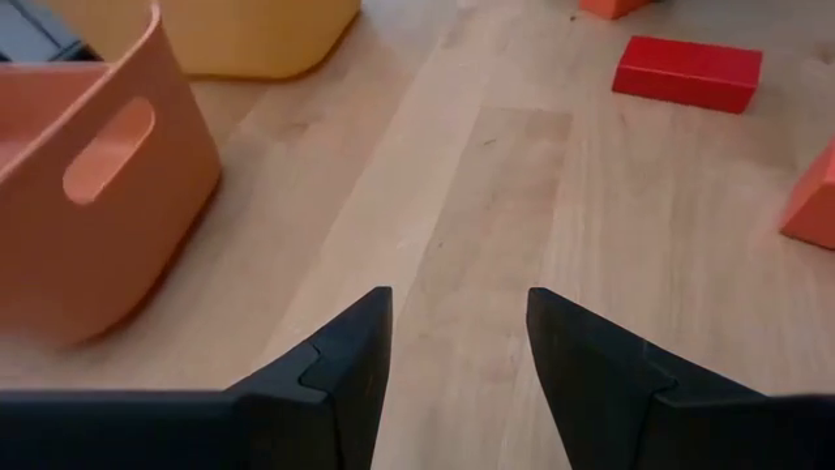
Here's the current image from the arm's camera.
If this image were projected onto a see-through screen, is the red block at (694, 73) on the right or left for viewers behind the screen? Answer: left
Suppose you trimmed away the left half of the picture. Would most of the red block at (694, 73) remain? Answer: yes
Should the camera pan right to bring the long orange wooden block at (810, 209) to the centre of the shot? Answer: yes
